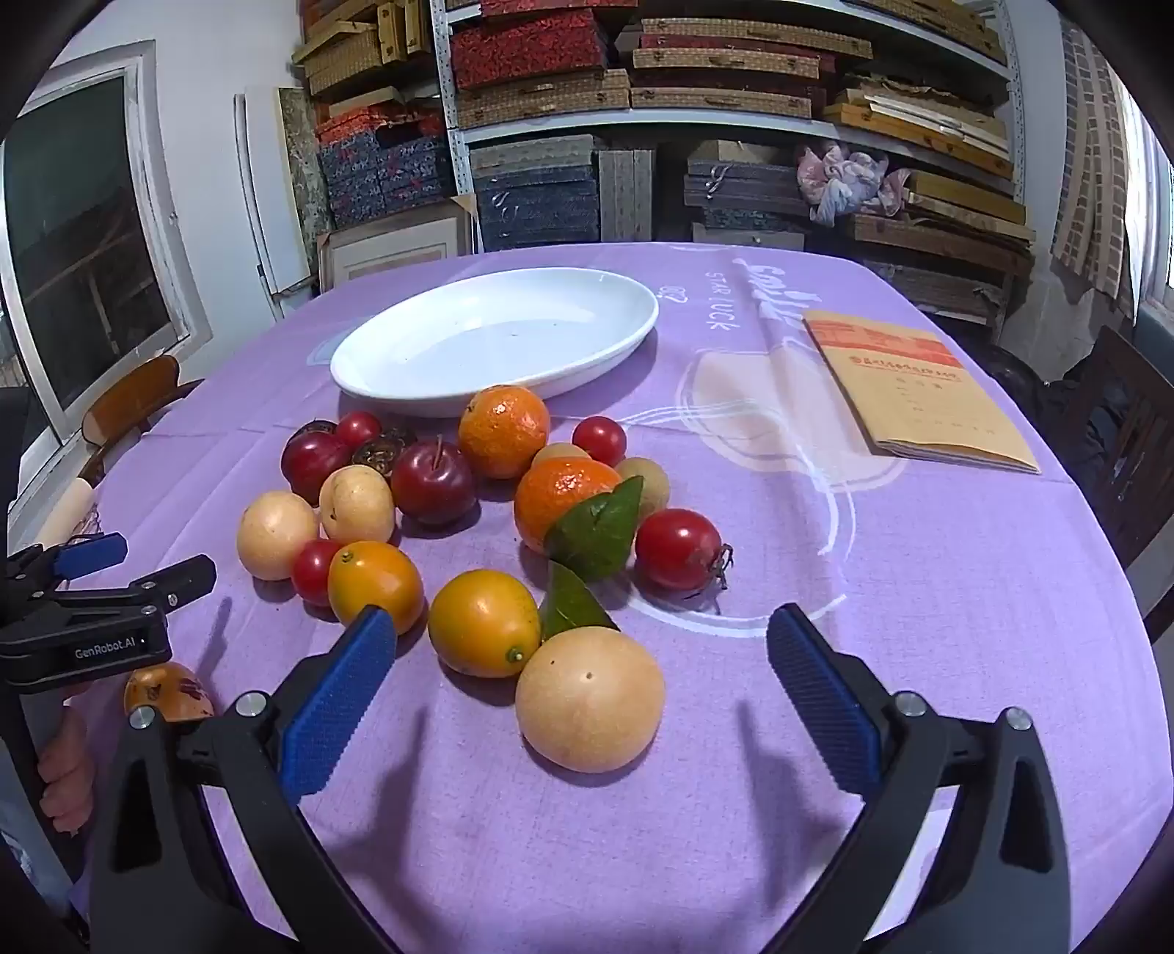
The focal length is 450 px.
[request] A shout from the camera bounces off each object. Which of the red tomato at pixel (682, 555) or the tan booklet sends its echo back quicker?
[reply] the red tomato
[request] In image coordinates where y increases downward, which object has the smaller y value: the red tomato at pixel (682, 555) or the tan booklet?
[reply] the tan booklet
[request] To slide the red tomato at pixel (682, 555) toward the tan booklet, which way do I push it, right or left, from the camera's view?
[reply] right
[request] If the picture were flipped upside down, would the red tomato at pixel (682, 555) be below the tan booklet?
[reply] no
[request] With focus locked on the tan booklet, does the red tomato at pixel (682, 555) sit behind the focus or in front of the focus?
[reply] in front of the focus
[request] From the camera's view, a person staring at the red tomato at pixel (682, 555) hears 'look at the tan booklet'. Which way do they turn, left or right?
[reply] right
